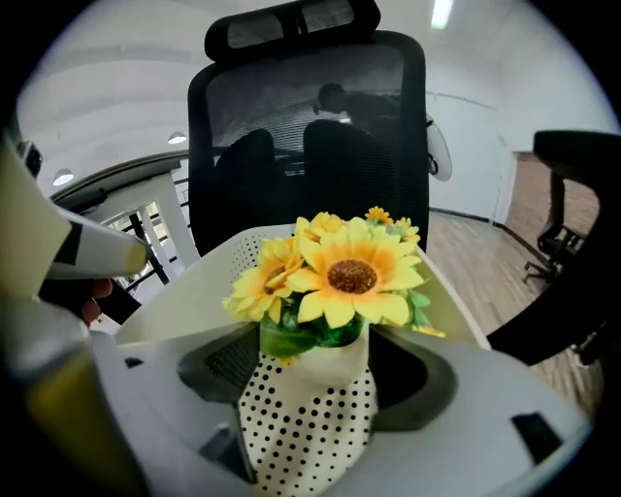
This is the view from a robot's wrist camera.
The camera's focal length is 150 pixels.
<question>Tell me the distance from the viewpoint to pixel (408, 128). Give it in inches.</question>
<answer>6.3 in.</answer>
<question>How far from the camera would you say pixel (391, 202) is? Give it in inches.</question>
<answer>7.8 in.</answer>
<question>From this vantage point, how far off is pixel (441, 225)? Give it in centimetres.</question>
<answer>166.5 cm.</answer>
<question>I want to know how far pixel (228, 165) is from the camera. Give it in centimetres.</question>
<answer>22.9 cm.</answer>
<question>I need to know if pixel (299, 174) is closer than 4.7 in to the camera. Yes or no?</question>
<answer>No.</answer>
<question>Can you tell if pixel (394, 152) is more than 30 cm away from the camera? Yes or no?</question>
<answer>No.</answer>
